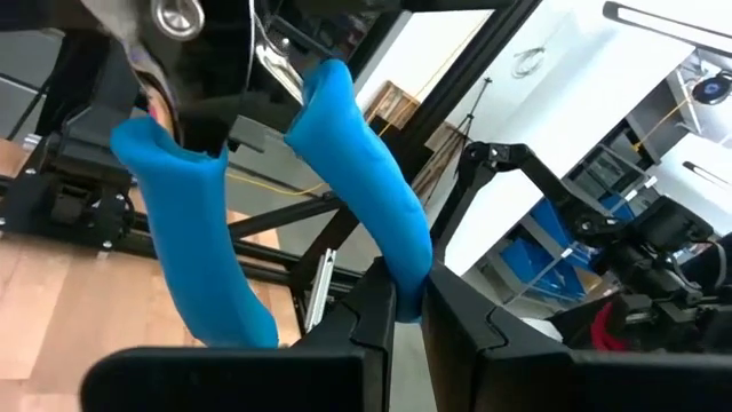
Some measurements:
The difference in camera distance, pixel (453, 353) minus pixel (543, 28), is -260.4 centimetres.
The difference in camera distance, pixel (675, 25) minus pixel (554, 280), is -181.5 centimetres.
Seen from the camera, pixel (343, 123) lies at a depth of 8.3 centimetres.
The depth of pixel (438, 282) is 8.8 centimetres.
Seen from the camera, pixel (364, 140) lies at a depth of 8.6 centimetres.
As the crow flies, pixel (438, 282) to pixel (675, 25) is 297.2 centimetres.
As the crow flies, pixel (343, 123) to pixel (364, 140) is 0.6 centimetres.
